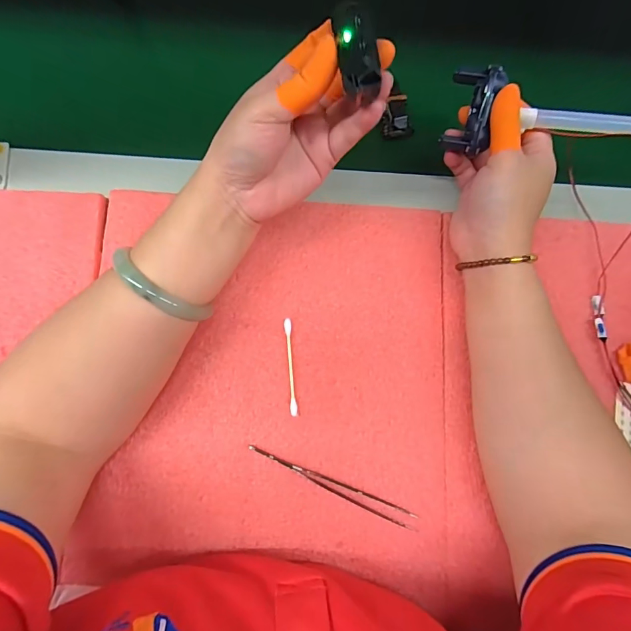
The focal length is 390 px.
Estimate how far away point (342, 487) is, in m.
0.28
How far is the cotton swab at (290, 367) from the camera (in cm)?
29.7
